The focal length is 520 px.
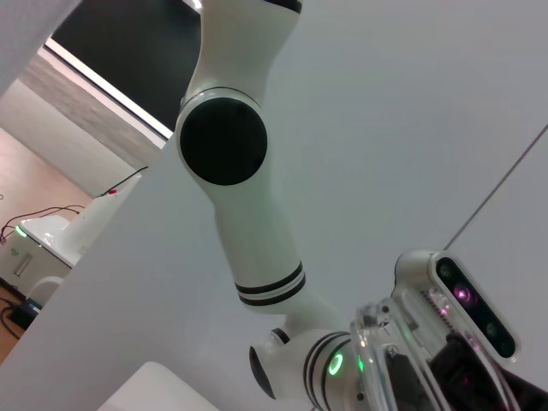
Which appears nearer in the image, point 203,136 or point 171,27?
point 203,136

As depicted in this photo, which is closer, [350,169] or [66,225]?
[350,169]

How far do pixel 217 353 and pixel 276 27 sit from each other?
0.465m

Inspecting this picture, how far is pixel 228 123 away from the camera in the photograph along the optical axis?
336 millimetres

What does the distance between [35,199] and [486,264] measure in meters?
2.092

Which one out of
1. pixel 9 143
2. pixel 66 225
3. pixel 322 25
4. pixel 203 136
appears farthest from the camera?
pixel 9 143

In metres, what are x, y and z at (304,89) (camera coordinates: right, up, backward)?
(0.030, 0.143, -0.625)

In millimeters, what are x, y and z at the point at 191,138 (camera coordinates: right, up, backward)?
(-57, 45, -336)

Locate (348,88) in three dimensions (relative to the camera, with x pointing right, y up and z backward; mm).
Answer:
(82, 143, -621)

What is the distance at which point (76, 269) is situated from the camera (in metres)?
0.689

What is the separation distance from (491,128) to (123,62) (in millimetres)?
2837

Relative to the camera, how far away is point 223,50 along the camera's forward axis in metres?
0.344

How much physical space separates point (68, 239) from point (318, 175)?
123.3 cm

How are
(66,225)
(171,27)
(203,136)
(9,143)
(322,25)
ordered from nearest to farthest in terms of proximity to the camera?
(203,136) < (322,25) < (66,225) < (9,143) < (171,27)

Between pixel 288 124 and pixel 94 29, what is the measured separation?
9.529 ft

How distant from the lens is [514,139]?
2.006 feet

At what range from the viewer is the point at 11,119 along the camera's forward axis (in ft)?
8.748

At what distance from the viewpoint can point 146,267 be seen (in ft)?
2.219

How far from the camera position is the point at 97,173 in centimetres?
270.8

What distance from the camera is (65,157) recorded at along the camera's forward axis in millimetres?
2680

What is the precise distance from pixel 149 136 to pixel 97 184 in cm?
56.0

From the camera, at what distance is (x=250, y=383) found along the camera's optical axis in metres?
0.684

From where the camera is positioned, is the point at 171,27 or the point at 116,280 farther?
the point at 171,27
